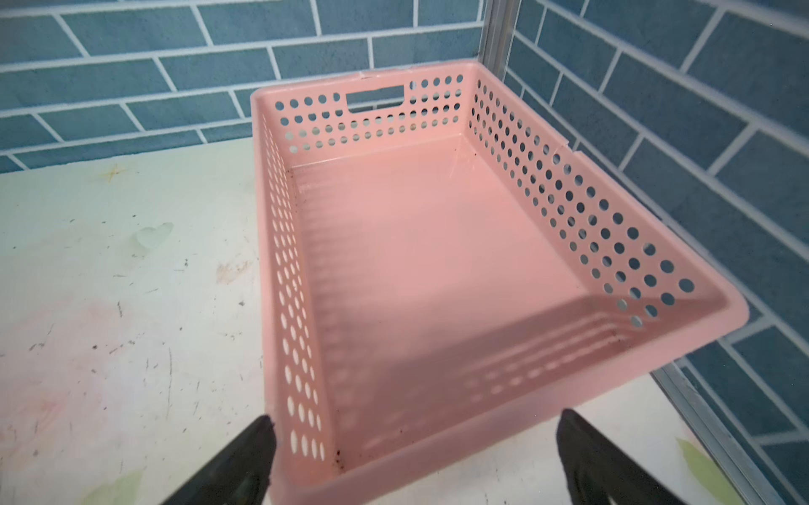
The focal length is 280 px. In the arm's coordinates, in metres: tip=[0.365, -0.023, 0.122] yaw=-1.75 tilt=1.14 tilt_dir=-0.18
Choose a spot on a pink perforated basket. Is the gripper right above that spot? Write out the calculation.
Pink perforated basket: at (476, 286)
Going straight down, the gripper lands at: (408, 442)
Gap right in the image ≈ 0.061 m
Gap up in the image ≈ 0.126 m
Image right, in the arm's axes = (cos(yaw), sin(yaw)) = (cos(-1.75), sin(-1.75)) = (-0.178, -0.984)
Image up, in the arm's axes = (-sin(yaw), cos(yaw)) = (0.984, -0.178)
Move = gap right × image right + gap up × image up = 0.061 × (-0.178, -0.984) + 0.126 × (0.984, -0.178) = (0.113, -0.082) m
New position = tip + move = (0.365, -0.023) + (0.113, -0.082) = (0.478, -0.105) m
Distance to move = √(0.113² + (-0.082)²) = 0.140 m
Lined up (within 0.02 m)? 0.140 ≥ 0.02, so no
